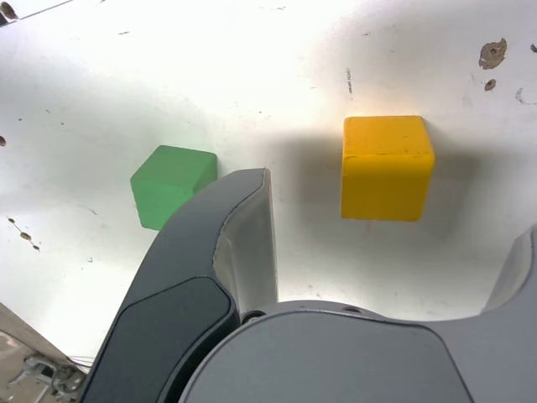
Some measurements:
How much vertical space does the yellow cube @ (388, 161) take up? About 1.7 inches.
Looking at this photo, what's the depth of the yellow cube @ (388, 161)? About 5.8 inches.
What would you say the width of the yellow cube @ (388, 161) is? About 1.6 inches.
